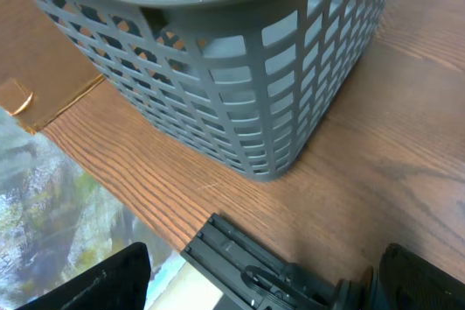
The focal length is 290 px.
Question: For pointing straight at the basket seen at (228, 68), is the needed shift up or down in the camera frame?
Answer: Up

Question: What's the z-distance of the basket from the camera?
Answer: About 0.172 metres

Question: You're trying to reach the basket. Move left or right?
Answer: Left

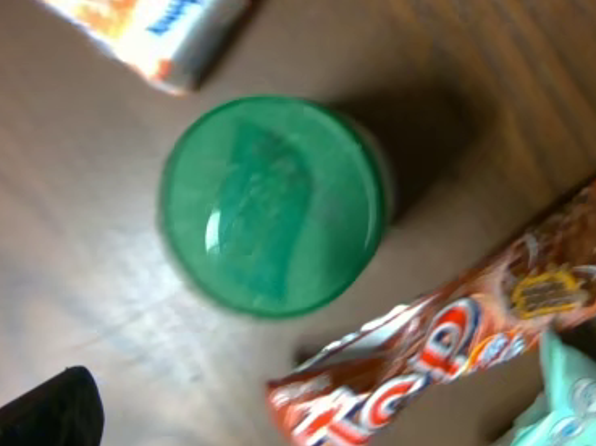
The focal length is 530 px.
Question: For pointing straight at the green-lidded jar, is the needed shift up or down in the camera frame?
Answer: Up

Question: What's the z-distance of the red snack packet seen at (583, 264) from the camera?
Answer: About 0.204 metres

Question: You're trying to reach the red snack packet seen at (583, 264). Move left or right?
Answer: Right

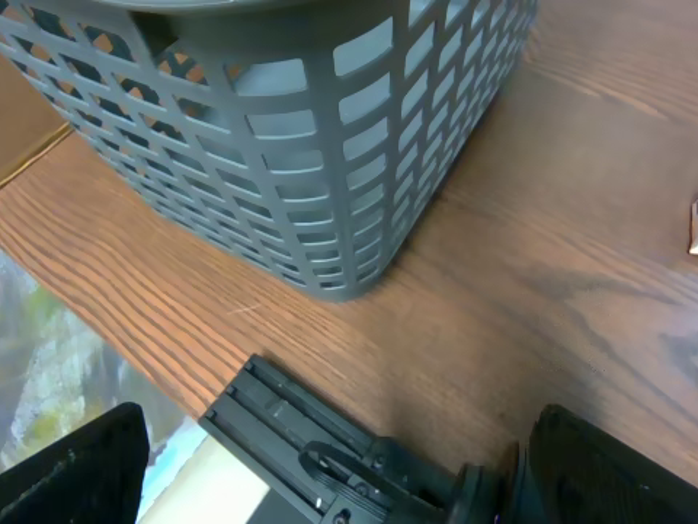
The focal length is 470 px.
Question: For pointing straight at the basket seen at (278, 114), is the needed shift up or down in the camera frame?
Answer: Up

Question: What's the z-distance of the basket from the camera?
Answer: About 0.174 metres

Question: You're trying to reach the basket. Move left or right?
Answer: Left

